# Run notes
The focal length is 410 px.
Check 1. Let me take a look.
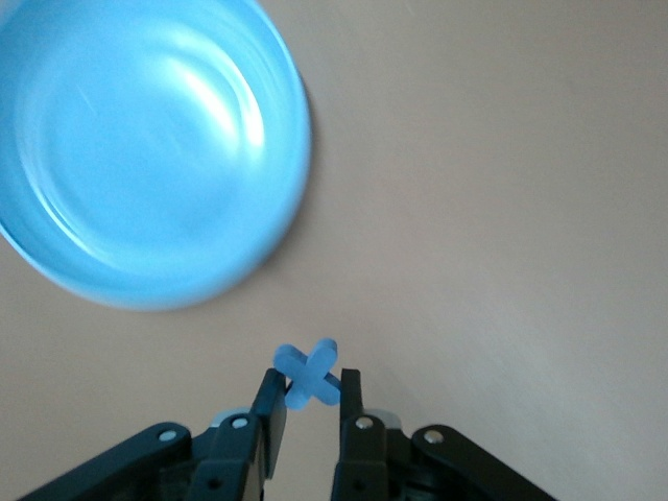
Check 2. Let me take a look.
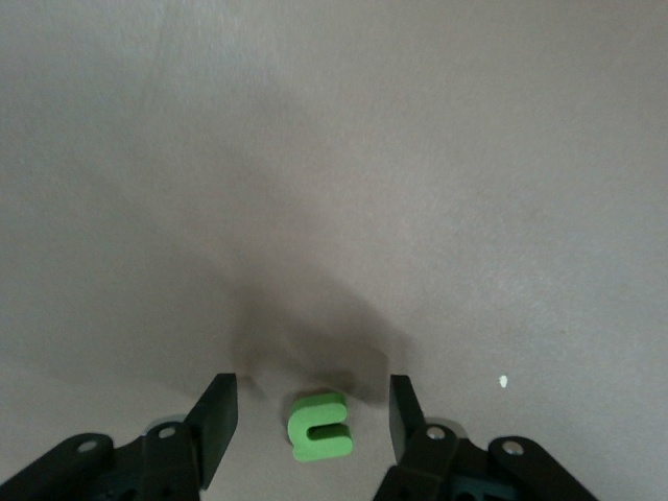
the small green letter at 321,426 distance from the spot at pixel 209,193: 9.8 centimetres
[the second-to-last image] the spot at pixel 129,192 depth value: 25.1 centimetres
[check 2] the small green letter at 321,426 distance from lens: 15.7 centimetres
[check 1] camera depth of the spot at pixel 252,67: 23.4 centimetres
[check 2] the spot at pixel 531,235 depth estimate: 14.8 centimetres
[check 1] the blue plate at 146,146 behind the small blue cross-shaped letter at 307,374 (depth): 9.5 centimetres
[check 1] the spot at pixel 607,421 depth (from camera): 26.0 centimetres
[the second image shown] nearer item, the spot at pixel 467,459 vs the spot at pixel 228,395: the spot at pixel 467,459
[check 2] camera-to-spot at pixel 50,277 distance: 14.7 centimetres
